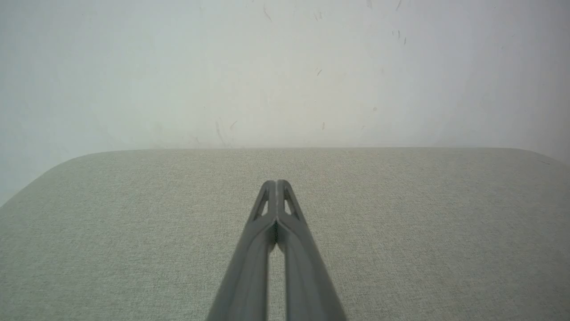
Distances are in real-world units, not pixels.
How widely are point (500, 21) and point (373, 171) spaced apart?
48.6 cm

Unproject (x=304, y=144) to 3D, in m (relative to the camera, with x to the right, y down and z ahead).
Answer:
(0.061, -0.030, 0.618)

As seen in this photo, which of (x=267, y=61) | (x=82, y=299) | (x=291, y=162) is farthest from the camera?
(x=267, y=61)

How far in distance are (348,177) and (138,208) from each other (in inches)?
11.72

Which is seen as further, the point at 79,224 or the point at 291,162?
the point at 291,162

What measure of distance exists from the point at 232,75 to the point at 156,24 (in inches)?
6.94

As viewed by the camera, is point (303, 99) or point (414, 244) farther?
point (303, 99)

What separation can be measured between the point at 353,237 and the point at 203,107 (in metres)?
0.461

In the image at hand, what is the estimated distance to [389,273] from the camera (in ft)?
0.684

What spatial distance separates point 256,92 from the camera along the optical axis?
53.0cm

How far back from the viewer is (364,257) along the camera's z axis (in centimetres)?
22.2

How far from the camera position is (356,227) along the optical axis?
0.255 metres

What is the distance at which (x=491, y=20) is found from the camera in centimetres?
46.3

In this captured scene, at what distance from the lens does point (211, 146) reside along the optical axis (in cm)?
60.7

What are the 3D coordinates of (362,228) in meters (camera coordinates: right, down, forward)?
(0.092, 0.085, 0.253)

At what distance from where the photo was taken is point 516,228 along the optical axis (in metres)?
0.259

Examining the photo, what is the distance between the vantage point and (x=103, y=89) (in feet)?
1.647

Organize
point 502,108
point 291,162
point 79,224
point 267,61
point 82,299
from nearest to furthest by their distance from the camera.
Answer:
point 82,299, point 79,224, point 291,162, point 267,61, point 502,108

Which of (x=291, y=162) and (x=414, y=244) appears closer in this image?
(x=414, y=244)

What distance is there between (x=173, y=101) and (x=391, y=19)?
1.726 feet

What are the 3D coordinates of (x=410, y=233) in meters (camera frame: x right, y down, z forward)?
(0.146, 0.090, 0.248)

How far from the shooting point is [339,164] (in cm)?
38.4

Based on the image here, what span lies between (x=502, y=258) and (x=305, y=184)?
9.29 inches
